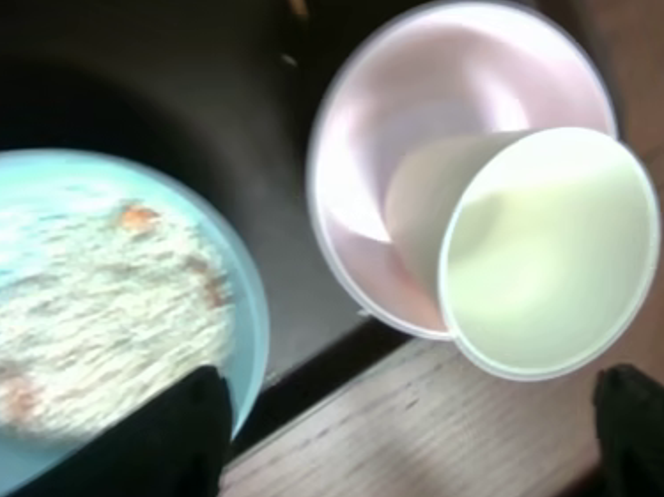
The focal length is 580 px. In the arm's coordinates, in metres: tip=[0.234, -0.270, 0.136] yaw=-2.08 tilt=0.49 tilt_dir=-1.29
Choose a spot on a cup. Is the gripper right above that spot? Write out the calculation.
Cup: pixel (505, 276)
Where the gripper would land: (280, 235)
Error right in the picture ≈ 0.080 m
Error up in the picture ≈ -0.014 m
Picture right, in the arm's axes = (cos(yaw), sin(yaw)) = (cos(-2.08), sin(-2.08)) = (-0.487, -0.873)
Picture up, in the arm's axes = (-sin(yaw), cos(yaw)) = (0.873, -0.487)
Move = error right × picture right + error up × picture up = 0.080 × (-0.487, -0.873) + (-0.014) × (0.873, -0.487) = (-0.051, -0.063) m
Target = tip + move = (0.234, -0.270) + (-0.051, -0.063) = (0.183, -0.333) m
Distance to move = √((-0.051)² + (-0.063)²) = 0.081 m
Lined up (within 0.02 m)? 0.081 ≥ 0.02, so no
